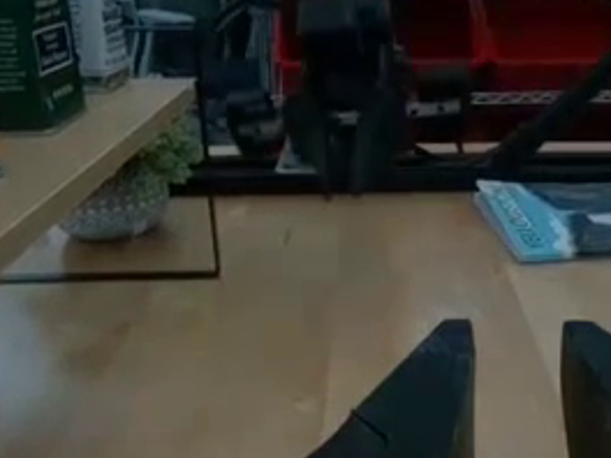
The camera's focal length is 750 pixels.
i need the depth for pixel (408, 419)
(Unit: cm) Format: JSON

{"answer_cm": 7.3}

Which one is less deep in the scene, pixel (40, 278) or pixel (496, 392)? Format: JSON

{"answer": "pixel (496, 392)"}

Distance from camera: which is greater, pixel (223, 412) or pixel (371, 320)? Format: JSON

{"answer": "pixel (371, 320)"}

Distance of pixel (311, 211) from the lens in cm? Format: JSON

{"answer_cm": 69.3}

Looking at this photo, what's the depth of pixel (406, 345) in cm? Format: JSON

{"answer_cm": 46.5}

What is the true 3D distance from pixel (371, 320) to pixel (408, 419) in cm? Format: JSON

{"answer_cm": 42.8}

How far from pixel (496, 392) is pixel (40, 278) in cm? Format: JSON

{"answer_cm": 34.9}

